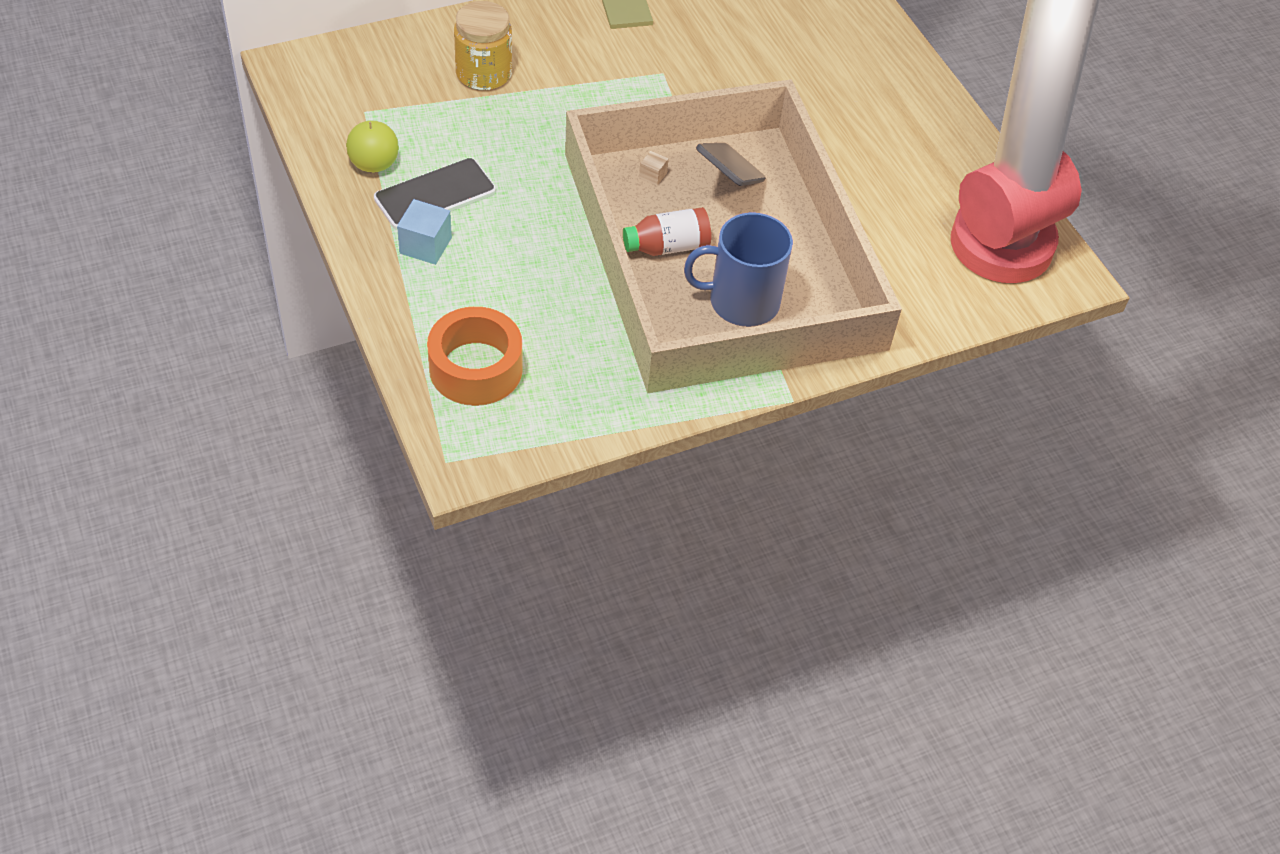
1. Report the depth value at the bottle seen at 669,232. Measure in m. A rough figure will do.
1.9
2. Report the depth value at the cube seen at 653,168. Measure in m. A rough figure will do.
2.0
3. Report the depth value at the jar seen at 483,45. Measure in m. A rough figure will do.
2.0
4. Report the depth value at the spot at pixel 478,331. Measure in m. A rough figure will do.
1.8
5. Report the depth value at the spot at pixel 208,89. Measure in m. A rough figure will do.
3.0
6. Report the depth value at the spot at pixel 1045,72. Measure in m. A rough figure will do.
1.7
